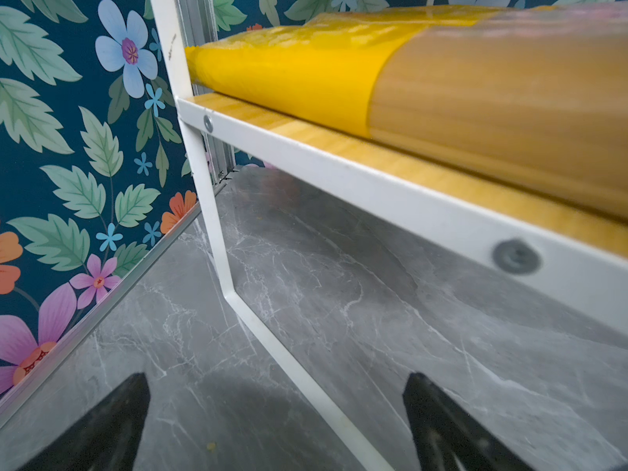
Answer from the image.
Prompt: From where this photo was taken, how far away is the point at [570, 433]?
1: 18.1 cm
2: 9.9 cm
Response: 1

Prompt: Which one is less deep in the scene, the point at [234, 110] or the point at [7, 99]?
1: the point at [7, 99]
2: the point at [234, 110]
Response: 2

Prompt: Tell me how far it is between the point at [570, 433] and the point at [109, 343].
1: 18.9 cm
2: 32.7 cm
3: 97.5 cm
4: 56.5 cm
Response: 2

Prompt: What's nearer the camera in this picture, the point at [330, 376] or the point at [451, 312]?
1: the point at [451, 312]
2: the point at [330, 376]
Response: 2

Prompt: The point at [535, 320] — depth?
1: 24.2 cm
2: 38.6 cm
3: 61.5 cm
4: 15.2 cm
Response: 1

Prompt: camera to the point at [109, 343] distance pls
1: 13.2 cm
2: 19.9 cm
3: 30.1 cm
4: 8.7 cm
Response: 2

